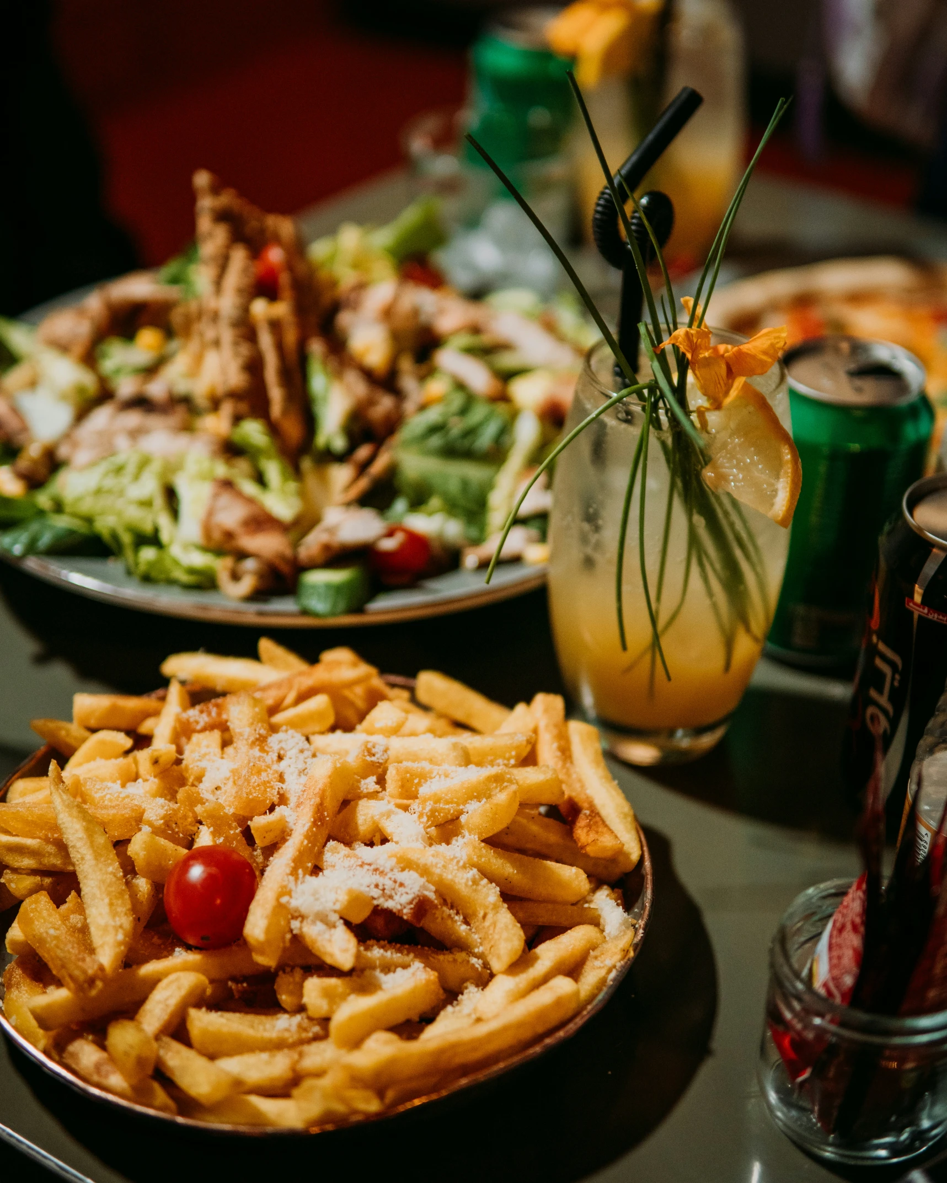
Question: Estimate the distance that separates the green beverage can @ (844, 487) and the yellow cocktail drink @ (681, 585). Tell me briefly.
Answer: 9.3 centimeters

Question: How far does the camera sit from the green beverage can @ (844, 487)? Tell me briefly.
Answer: Estimated at 66.5 centimeters.

Question: Which one is more distant from the lens: the yellow cocktail drink @ (681, 585) or the surface at (271, 438)? Tell me briefly.
Answer: The surface at (271, 438) lies farther out.

Question: The black drinking straw @ (651, 212): less than 40 centimeters from camera?
Answer: no

Question: Is it the case that the surface at (268, 473) is closer to the camera than the surface at (33, 827)?
Answer: no

Question: Would the surface at (242, 270) be more than 200 centimeters from the camera in this shot?
Answer: no

Question: Estimate the real-world distance between the black drinking straw @ (651, 212) and the surface at (271, 438). Tell me briefly.
Answer: Close to 28.2 centimeters.

